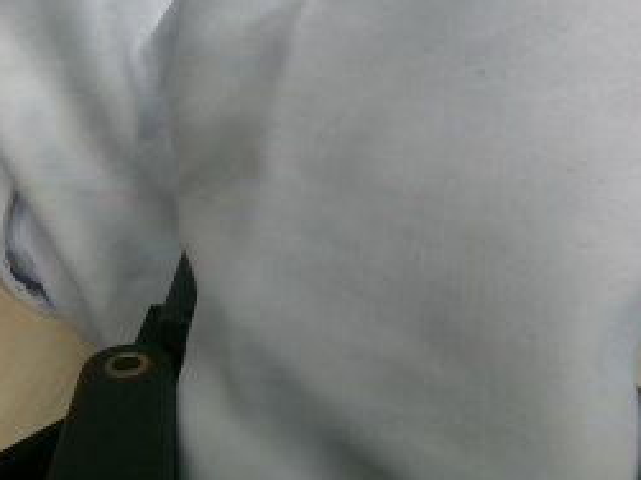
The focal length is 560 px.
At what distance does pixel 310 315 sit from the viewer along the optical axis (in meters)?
0.068

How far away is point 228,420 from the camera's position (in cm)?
6.9

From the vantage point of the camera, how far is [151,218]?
9.8cm

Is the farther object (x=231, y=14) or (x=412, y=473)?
(x=231, y=14)

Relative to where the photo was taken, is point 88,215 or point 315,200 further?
point 88,215

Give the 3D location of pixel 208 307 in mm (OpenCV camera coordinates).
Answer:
(-16, 9, 75)

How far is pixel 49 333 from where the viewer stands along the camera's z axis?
170 mm

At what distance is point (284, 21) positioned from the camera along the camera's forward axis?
8.0cm

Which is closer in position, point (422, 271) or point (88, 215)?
point (422, 271)

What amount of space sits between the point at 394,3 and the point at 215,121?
0.030m

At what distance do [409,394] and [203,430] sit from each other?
27mm

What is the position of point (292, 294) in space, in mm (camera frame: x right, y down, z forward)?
(-4, 7, 69)

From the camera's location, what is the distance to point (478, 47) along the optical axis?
0.218 ft

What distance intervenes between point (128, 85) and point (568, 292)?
75 millimetres

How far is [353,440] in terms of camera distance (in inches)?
2.49

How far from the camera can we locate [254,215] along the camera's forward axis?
0.074 metres

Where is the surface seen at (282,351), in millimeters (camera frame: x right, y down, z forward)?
(-5, 14, 68)

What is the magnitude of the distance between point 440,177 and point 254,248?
25 mm

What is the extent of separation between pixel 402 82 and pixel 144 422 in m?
0.052

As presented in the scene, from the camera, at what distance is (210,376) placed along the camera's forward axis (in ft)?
0.239
